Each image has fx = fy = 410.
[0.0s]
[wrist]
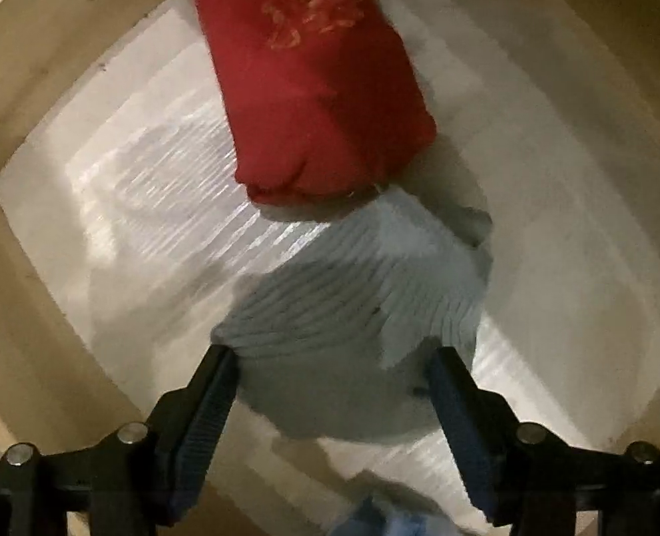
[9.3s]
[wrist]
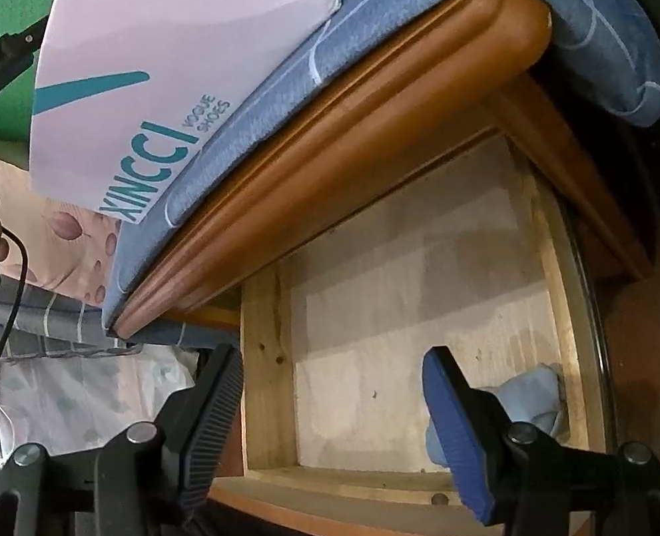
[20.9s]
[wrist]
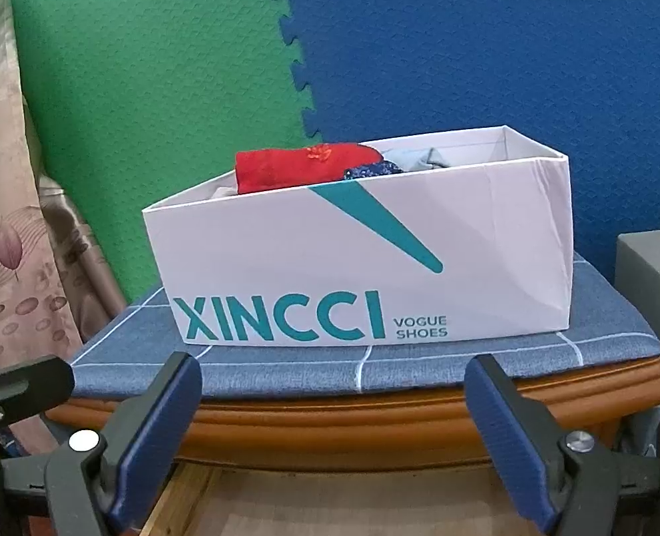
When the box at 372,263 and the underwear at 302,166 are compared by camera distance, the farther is the underwear.
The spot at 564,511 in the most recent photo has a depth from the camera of 5.7 cm.
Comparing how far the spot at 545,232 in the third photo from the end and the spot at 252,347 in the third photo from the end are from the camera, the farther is the spot at 545,232 in the third photo from the end.
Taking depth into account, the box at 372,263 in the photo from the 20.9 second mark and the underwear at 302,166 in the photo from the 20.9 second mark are 12.3 cm apart.
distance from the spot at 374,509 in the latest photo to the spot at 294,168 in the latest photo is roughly 35.1 cm
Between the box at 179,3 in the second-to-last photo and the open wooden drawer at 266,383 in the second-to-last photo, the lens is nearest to the box.
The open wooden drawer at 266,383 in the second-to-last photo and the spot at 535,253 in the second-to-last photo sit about 33.3 cm from each other.
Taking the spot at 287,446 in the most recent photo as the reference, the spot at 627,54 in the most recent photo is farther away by 19.1 cm.
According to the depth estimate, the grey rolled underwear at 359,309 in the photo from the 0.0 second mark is 12.4 cm from the camera.
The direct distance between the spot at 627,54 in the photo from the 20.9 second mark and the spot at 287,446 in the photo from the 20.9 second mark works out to 65.0 cm.
